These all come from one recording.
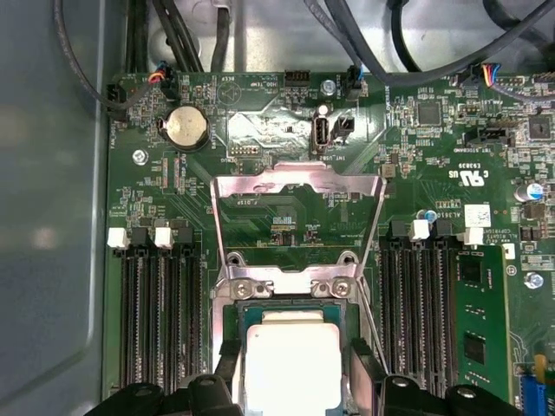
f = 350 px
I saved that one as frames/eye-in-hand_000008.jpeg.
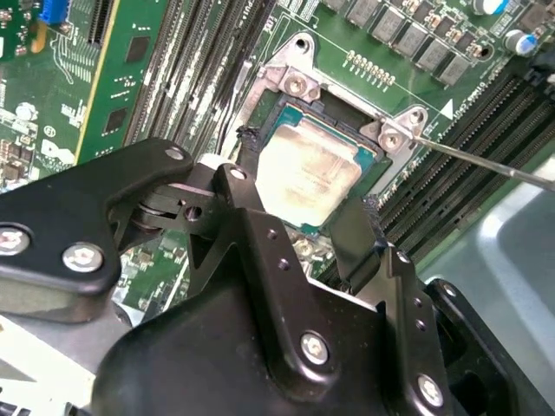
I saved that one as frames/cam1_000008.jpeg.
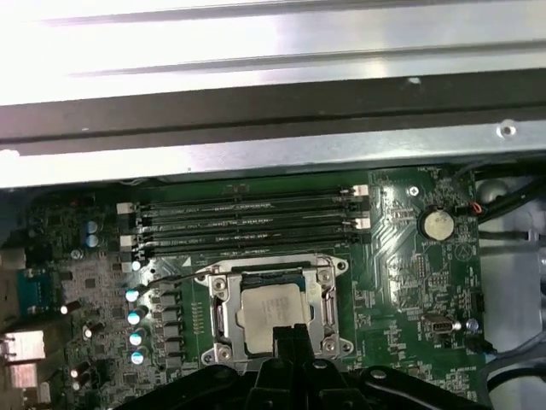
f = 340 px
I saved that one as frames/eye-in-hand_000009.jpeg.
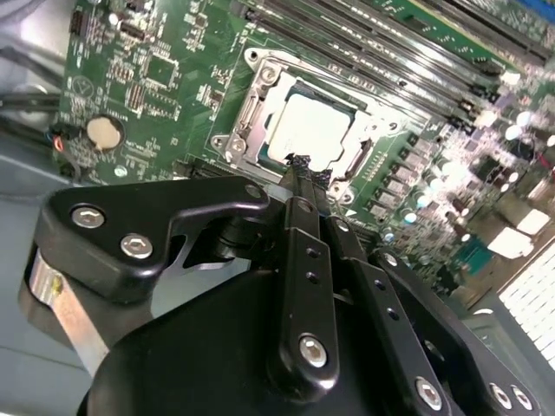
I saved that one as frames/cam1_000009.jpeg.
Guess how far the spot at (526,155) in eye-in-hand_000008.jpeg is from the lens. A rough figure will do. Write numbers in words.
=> seven inches
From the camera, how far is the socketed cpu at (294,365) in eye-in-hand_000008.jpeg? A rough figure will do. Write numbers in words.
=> six inches
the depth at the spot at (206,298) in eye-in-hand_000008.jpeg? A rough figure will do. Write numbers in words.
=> six inches
